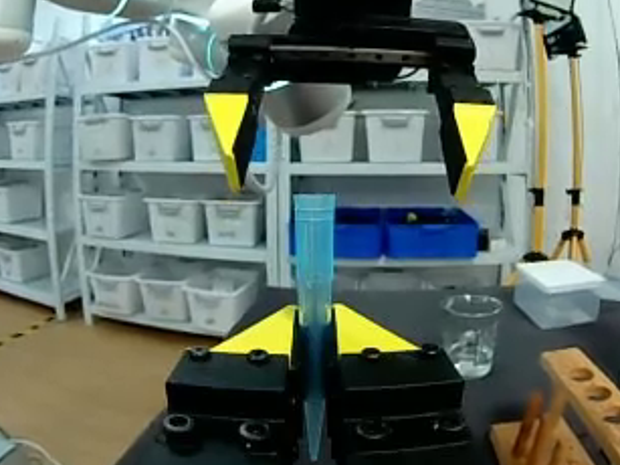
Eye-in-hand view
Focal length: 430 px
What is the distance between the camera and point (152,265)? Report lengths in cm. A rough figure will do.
243 cm.
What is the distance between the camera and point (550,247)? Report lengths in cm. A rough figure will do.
225 cm.
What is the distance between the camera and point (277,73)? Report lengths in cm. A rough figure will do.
23 cm.
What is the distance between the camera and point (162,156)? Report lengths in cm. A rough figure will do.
205 cm.
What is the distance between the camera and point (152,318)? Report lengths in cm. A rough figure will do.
217 cm.
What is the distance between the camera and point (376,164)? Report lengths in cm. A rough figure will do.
185 cm.
